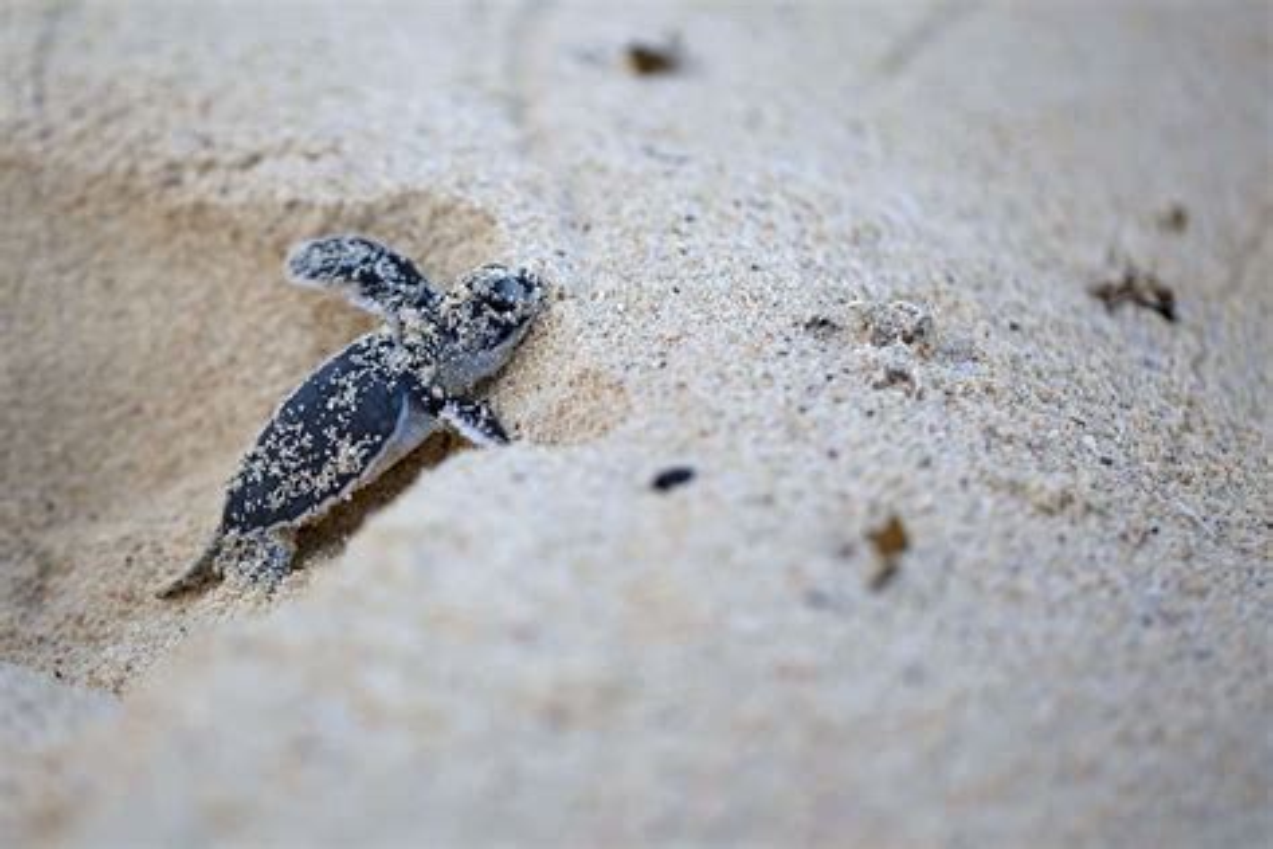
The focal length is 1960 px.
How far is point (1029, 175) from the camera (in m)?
0.431
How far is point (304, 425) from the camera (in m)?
0.335
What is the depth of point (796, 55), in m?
0.464
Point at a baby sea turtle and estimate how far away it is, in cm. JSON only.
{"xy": [366, 398], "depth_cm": 33.6}
